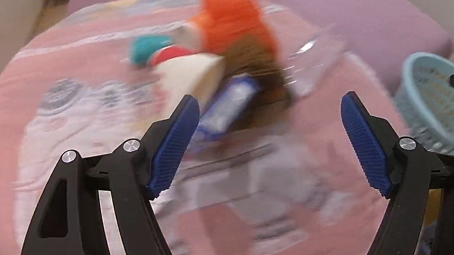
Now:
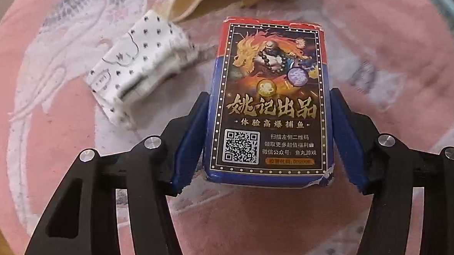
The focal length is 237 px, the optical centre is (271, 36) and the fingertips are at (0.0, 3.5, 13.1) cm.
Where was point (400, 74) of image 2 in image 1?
[351, 193]
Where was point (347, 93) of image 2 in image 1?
[298, 211]
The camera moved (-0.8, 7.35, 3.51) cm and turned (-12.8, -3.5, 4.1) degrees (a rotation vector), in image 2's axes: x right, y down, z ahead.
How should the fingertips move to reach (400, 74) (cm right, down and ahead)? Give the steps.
Same point in image 1: (351, 193)
Lens distortion: too large to triangulate
Depth by eye ≈ 17.9 cm
Right of the camera ≈ 11.0 cm
Down from the camera ≈ 3.3 cm
From the fingertips = (right, down, depth) − fingertips = (11.0, 3.3, 17.9) − (0.0, 3.5, 13.1) = (11.0, -0.2, 4.8) cm
Between the fingers? no
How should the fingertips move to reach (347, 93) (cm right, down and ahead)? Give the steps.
Same point in image 1: (298, 211)
Lens distortion: too large to triangulate
Depth by eye ≈ 16.5 cm
Right of the camera ≈ 5.5 cm
Down from the camera ≈ 4.2 cm
From the fingertips = (right, down, depth) − fingertips = (5.5, 4.2, 16.5) − (0.0, 3.5, 13.1) = (5.5, 0.7, 3.4) cm
Between the fingers? no
